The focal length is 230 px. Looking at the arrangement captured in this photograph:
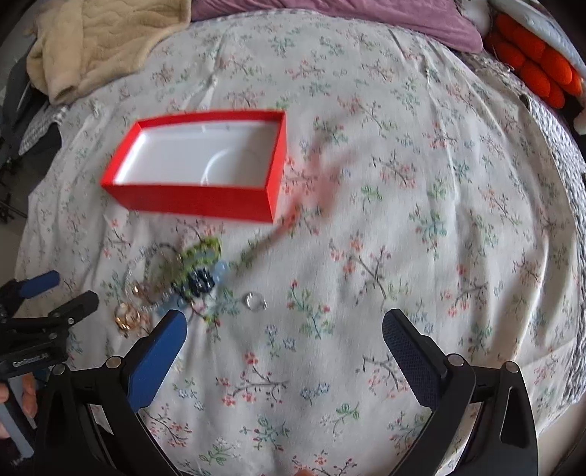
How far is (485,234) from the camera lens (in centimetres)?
19.5

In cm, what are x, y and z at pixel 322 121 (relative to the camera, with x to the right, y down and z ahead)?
(3.6, -14.3, 25.9)

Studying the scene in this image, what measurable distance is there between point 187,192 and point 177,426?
217 millimetres

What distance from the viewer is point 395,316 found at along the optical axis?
9.1 cm

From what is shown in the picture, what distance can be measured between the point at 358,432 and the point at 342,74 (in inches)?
17.39

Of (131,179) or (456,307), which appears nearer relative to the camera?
(456,307)

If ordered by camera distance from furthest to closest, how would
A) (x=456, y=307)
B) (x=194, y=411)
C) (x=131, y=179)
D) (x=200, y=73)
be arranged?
(x=200, y=73)
(x=131, y=179)
(x=456, y=307)
(x=194, y=411)

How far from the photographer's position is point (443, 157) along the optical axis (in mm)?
234

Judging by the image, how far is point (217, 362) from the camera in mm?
171

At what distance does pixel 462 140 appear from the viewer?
0.789ft

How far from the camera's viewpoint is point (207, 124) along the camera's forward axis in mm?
213

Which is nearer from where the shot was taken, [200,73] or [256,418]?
[256,418]

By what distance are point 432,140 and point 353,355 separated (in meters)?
0.27

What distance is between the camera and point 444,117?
252 mm

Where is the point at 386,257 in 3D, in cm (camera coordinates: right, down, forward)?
(8.4, 1.8, 19.8)

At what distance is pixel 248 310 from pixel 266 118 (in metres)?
0.18

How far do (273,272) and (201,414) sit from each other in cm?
15.0

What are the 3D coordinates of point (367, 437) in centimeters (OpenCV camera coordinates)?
(6.7, 17.3, 14.0)

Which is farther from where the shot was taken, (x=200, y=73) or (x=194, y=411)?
(x=200, y=73)

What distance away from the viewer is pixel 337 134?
0.25 m

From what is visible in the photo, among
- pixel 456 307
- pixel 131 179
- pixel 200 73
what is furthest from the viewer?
pixel 200 73

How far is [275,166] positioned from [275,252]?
0.07 metres

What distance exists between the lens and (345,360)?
168 mm
